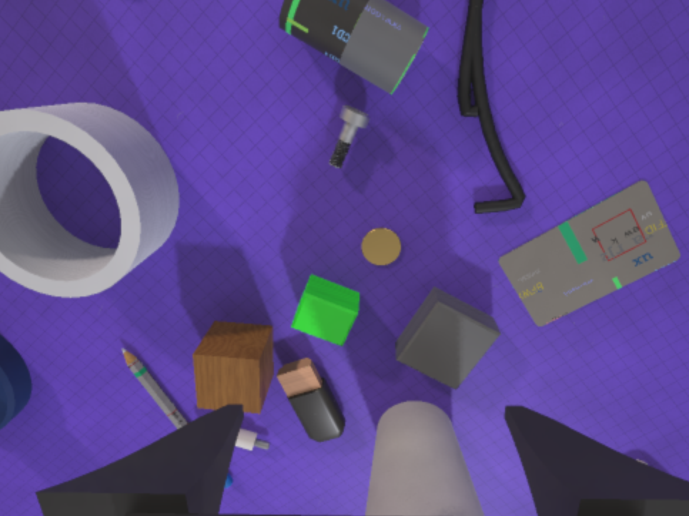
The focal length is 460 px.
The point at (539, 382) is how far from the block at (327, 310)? 15.1 cm
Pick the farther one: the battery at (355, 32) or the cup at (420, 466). the cup
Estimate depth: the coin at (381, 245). 27.0 cm
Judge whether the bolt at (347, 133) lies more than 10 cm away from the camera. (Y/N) Y
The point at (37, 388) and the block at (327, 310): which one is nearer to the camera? the block at (327, 310)
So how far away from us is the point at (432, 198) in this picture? 25.9 cm
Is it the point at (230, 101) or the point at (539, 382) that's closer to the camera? the point at (230, 101)
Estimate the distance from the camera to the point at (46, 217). 27.4 cm
